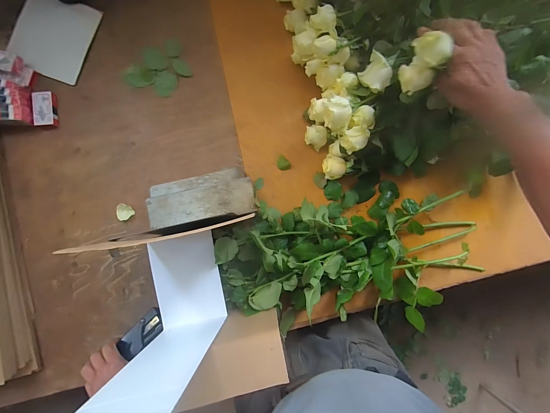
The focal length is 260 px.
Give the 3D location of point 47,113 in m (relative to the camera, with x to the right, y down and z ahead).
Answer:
(-0.470, -0.191, 0.525)

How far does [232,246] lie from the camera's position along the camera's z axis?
0.48 m

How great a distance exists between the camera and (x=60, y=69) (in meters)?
0.53

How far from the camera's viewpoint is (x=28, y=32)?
20.83 inches

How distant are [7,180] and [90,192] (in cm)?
16.3

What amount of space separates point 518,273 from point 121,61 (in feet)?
5.76

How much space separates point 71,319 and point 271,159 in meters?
0.53

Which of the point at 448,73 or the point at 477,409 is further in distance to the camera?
the point at 477,409

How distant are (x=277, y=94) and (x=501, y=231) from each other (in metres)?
0.60

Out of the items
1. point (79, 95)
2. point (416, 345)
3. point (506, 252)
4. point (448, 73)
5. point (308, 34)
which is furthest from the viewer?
point (416, 345)

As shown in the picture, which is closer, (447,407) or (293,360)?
(293,360)

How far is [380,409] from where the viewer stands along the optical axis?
0.31 m

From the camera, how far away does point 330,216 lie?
553mm

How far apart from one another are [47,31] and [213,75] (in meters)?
0.35

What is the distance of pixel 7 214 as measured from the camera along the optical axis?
1.675ft

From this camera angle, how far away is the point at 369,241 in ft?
1.76

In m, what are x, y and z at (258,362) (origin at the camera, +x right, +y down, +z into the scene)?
(-0.022, 0.206, 0.337)

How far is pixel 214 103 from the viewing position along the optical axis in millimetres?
558

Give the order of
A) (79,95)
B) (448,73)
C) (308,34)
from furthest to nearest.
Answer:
(79,95) → (308,34) → (448,73)

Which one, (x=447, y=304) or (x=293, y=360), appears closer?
(x=293, y=360)

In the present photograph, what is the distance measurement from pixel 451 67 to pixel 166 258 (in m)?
0.56

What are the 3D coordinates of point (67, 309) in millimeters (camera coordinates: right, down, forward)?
(-425, 211, 522)

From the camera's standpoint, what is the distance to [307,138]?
0.55 meters
